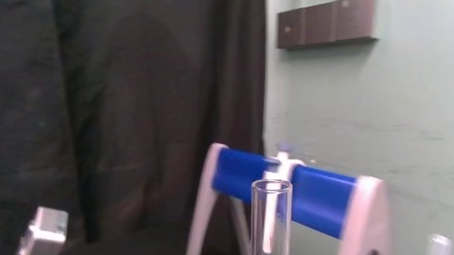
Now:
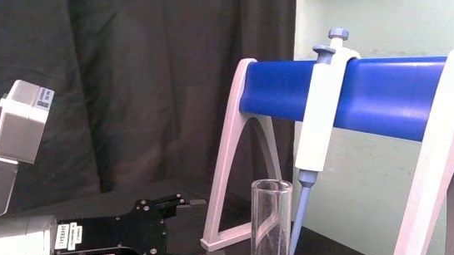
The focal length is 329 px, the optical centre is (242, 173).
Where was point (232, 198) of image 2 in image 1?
[209, 251]
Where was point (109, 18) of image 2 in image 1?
[100, 90]
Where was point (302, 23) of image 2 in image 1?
[273, 87]
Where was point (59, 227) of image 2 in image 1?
out of view
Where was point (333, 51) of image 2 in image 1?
[279, 163]
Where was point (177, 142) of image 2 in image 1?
[159, 193]
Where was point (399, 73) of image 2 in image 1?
[328, 185]
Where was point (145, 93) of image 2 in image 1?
[130, 152]
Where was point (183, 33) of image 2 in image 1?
[166, 99]
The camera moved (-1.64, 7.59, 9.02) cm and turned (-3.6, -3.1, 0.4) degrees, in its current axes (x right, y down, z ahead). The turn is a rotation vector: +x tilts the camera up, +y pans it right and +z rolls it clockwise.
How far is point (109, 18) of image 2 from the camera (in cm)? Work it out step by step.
In image 1: (100, 90)
Lens distortion: small
Without the rotation = (100, 90) rotated by (3.6, 3.1, -0.4) degrees = (118, 71)
Shift in y = 71 − 18 = 53 px
Pixels from centre = 71 − 173 = -102 px
Depth = (focal length × move down − pixels from centre × move ahead) / shift = (329 × 7.59 − (-102) × 9.02) / 53 = (2497.11 − (-920.04)) / 53 = 3417.15 / 53 = 64.5 cm
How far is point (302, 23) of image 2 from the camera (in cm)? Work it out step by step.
In image 1: (273, 87)
Lens distortion: small
Without the rotation = (273, 87) rotated by (3.6, 3.1, -0.4) degrees = (291, 64)
Shift in y = 64 − 23 = 41 px
Pixels from centre = 64 − 173 = -109 px
Depth = (focal length × move down − pixels from centre × move ahead) / shift = (329 × 7.59 − (-109) × 9.02) / 41 = (2497.11 − (-983.18)) / 41 = 3480.29 / 41 = 84.9 cm
